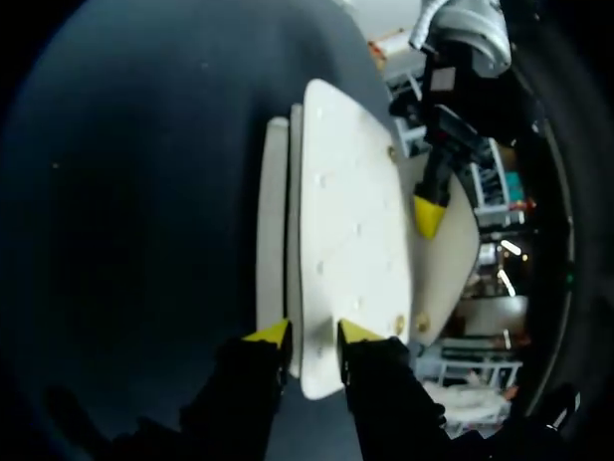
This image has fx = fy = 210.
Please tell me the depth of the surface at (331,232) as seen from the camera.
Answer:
About 11.9 cm.
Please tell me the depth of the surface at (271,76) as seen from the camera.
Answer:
About 17.3 cm.
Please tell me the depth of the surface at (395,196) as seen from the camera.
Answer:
About 17.4 cm.
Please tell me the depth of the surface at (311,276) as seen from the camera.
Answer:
About 10.7 cm.
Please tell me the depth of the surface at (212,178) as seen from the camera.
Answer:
About 12.7 cm.
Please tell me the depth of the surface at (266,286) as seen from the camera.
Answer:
About 13.3 cm.
